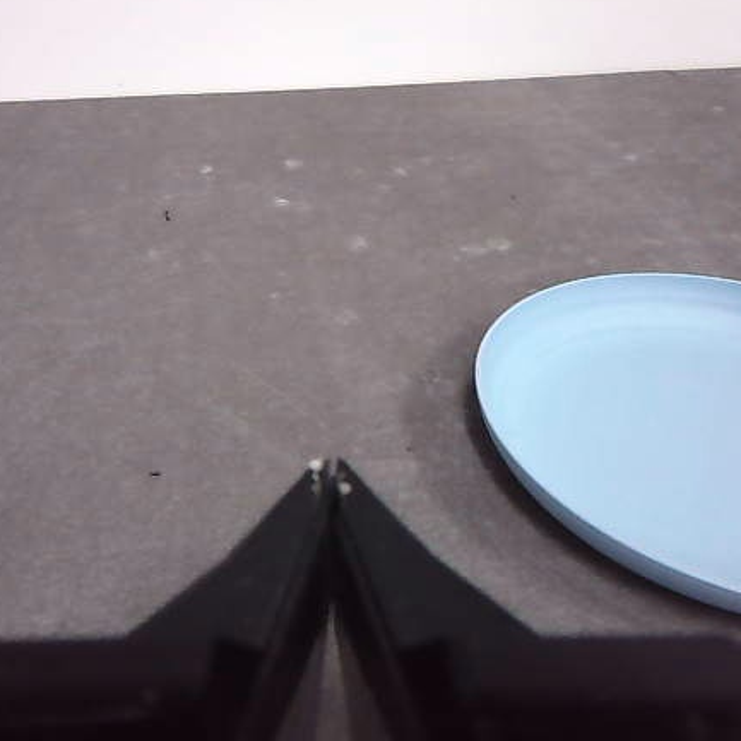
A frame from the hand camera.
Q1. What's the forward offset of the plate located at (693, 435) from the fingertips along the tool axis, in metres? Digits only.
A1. 0.172

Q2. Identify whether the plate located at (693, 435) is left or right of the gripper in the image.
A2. right

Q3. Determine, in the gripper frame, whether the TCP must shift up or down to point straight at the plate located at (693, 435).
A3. down

